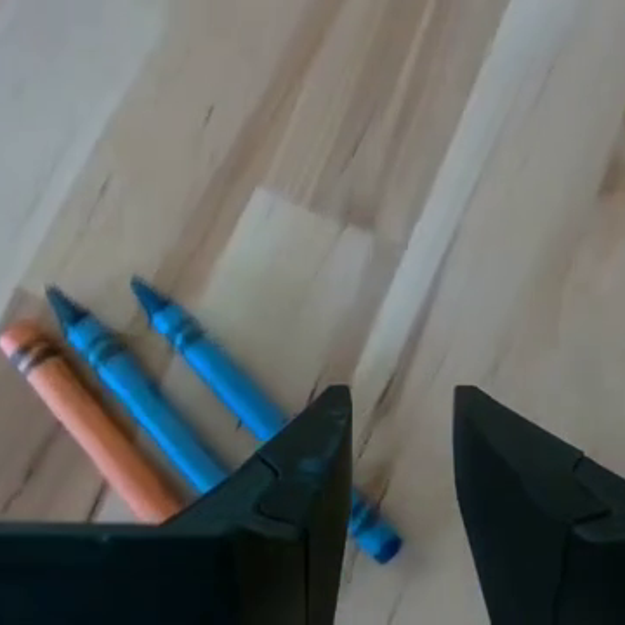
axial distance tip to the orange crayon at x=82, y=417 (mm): 20
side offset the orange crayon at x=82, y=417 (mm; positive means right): -75
